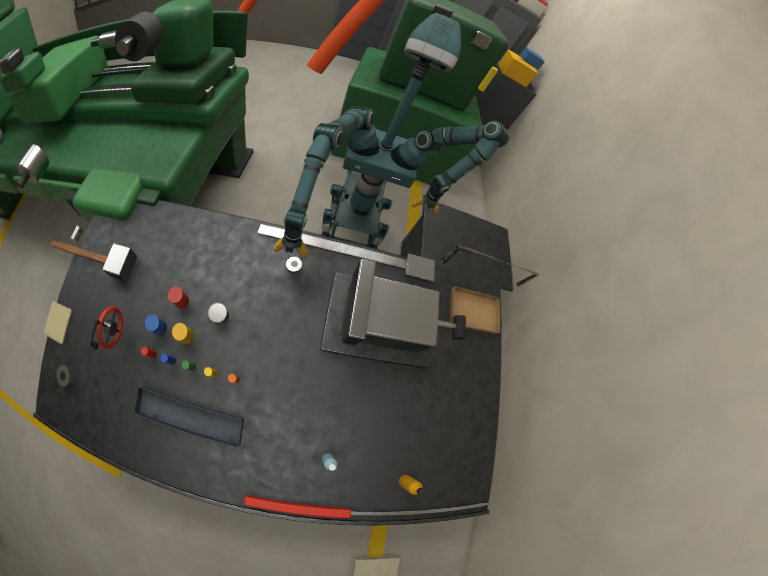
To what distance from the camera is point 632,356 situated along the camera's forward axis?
1103 mm

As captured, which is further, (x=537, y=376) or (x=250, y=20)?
(x=250, y=20)

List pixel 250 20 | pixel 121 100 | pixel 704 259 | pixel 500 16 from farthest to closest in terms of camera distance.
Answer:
pixel 250 20 > pixel 500 16 > pixel 121 100 > pixel 704 259

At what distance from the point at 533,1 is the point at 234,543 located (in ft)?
19.179

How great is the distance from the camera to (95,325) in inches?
26.83

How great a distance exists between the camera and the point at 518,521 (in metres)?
1.403

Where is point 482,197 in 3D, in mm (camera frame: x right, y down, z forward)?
(1119, -1028, 3055)

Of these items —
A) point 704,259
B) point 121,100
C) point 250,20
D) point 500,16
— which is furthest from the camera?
point 250,20

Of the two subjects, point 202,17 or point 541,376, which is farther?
point 541,376

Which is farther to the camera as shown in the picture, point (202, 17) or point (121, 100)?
point (121, 100)

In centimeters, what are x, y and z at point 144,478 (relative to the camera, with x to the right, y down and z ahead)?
(-99.3, 79.0, 71.8)

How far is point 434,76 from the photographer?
5.973 feet

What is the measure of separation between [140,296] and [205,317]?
360 mm

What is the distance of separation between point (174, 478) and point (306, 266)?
113.2 cm

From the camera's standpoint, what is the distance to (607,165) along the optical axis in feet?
4.668

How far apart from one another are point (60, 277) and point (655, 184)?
438.8cm

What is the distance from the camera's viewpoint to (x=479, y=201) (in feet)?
9.881

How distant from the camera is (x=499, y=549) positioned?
141.0 centimetres

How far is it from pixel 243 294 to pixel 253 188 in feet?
4.878

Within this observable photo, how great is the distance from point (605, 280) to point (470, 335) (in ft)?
3.071

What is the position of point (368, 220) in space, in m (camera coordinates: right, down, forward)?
(-0.101, -0.442, 1.861)

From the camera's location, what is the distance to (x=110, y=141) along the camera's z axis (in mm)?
1044

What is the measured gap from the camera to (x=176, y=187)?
1.191 m
